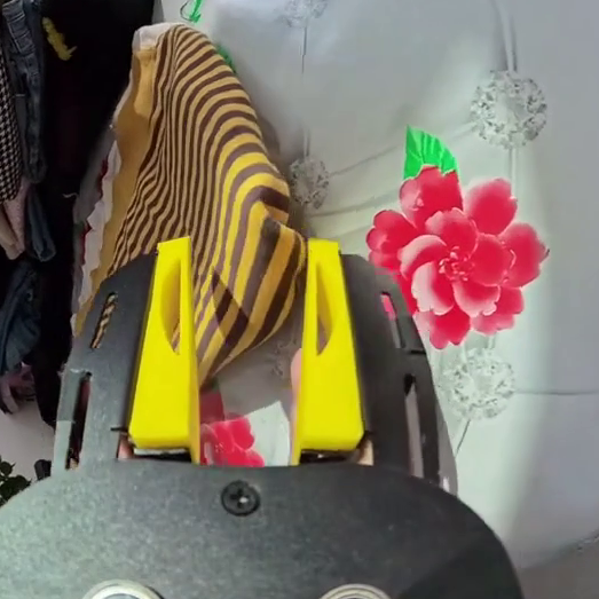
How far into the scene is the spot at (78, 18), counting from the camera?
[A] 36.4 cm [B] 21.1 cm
[B]
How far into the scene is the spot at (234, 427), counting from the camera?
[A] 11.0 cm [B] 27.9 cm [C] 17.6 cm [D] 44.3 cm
[B]
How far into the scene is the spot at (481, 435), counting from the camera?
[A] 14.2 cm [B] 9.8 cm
[A]
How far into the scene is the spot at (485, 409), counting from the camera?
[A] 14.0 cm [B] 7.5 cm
[A]
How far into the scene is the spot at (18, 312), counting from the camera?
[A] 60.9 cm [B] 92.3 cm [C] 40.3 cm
[A]
